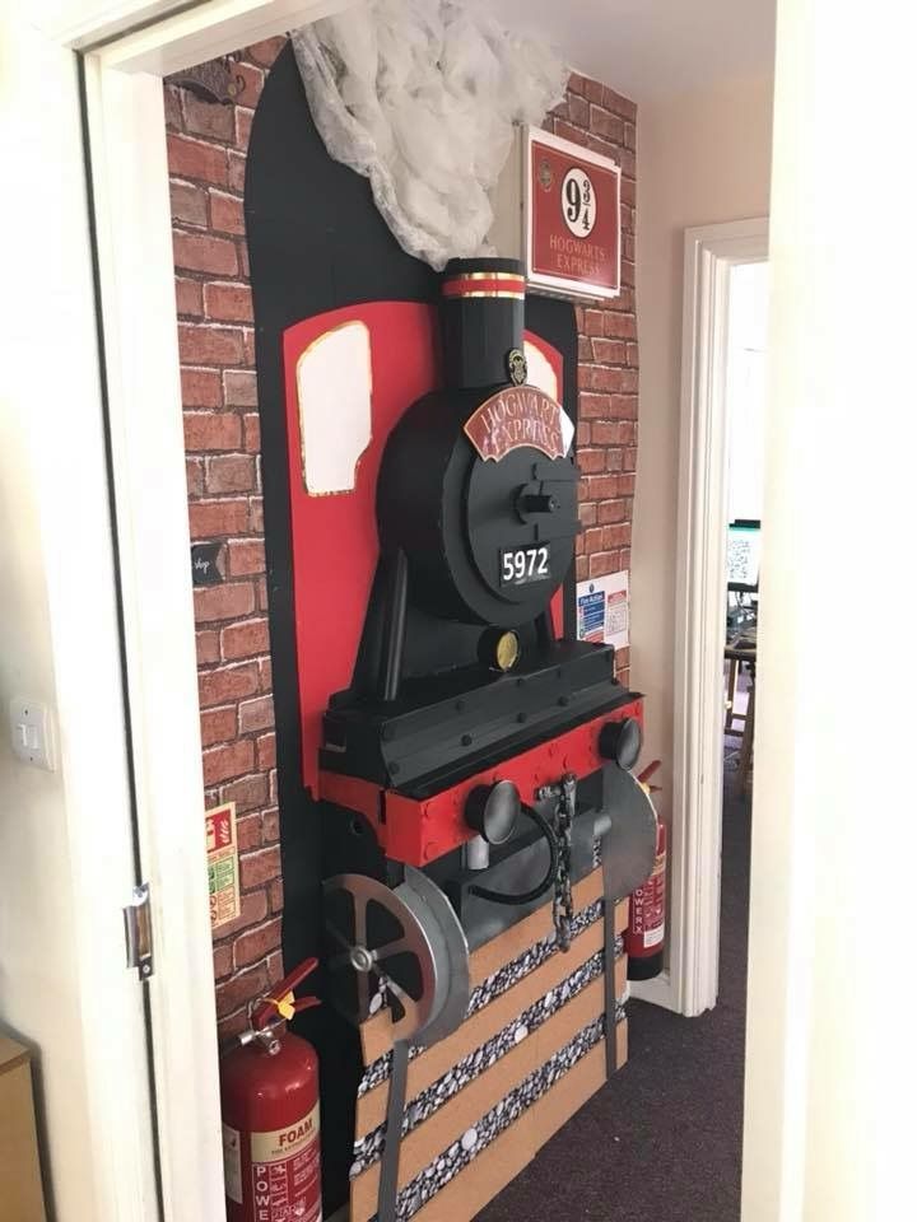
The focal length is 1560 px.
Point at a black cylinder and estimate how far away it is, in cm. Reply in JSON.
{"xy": [480, 320], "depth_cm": 291.5}
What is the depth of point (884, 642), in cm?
163.4
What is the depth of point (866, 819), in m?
1.659
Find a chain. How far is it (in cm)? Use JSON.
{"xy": [563, 854], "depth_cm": 308.5}
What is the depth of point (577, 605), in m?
3.602
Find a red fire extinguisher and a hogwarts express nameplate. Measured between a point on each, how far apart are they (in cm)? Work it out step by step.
Red fire extinguisher: pixel (647, 908), depth ≈ 374.3 cm
Hogwarts express nameplate: pixel (520, 424), depth ≈ 294.9 cm
Offset in the image plane ≈ 112.2 cm
Depth offset = 374.3 − 294.9 = 79.4 cm
Distance = √(offset in the image plane² + depth offset²) = √(112.2² + 79.4²) = 137.5 cm
